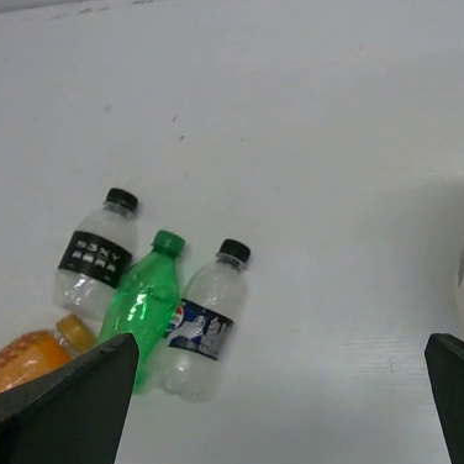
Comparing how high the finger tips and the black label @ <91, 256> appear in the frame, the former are lower.
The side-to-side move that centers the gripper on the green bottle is 13.0 cm left.
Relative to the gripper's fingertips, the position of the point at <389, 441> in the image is lower.
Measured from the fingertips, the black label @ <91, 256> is 37.3 cm away.
